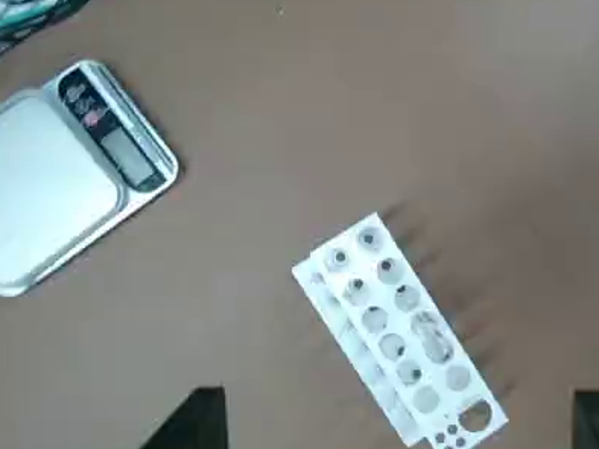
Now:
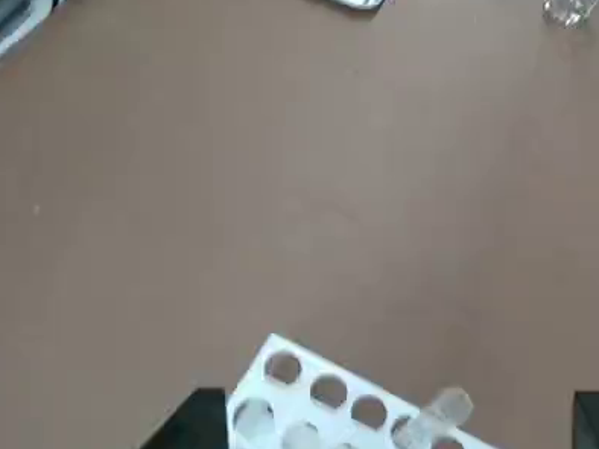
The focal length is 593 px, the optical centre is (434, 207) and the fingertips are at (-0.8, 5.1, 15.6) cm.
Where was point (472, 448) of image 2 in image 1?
[458, 357]
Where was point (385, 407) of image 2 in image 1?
[419, 300]
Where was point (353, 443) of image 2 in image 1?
[386, 310]
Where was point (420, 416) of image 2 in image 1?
[438, 320]
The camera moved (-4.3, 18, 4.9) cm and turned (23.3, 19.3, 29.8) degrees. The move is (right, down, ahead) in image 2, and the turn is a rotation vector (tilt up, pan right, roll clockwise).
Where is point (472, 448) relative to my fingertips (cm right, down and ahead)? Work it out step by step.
Match in image 1: (458, 357)
Lens distortion: small
Corrected for the turn = (458, 357) rotated by (-23.3, -19.3, -29.8) degrees = (407, 674)
Shift in y = 674 - 448 = 226 px
Pixels from centre = 674 - 207 = 467 px
Depth = (focal length × move down - pixels from centre × move ahead) / shift = (593 × 18 - 467 × 4.9) / 226 = (10674 - 2288.3) / 226 = 8385.7 / 226 = 37.1 cm
Right of the camera = (x - centre x) × depth / focal length = (472 - 434) × 37.1 / 593 = 2.4 cm
Down from the camera = (y - centre y) × depth / focal length = (448 - 207) × 37.1 / 593 = 15.1 cm
Offset = (right, down, depth) - fingertips = (2.4, 15.1, 37.1) - (-0.8, 5.1, 15.6) = (3.2, 10.0, 21.5) cm
Between the fingers? no
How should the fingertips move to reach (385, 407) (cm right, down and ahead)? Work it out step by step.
Match in image 1: (419, 300)
Lens distortion: small
Corrected for the turn = (419, 300) rotated by (-23.3, -19.3, -29.8) degrees = (330, 637)
Shift in y = 637 - 407 = 230 px
Pixels from centre = 637 - 207 = 430 px
Depth = (focal length × move down - pixels from centre × move ahead) / shift = (593 × 18 - 430 × 4.9) / 230 = (10674 - 2107) / 230 = 8567 / 230 = 37.2 cm
Right of the camera = (x - centre x) × depth / focal length = (385 - 434) × 37.2 / 593 = -3.1 cm
Down from the camera = (y - centre y) × depth / focal length = (407 - 207) × 37.2 / 593 = 12.5 cm
Offset = (right, down, depth) - fingertips = (-3.1, 12.5, 37.2) - (-0.8, 5.1, 15.6) = (-2.3, 7.4, 21.6) cm
Between the fingers? no
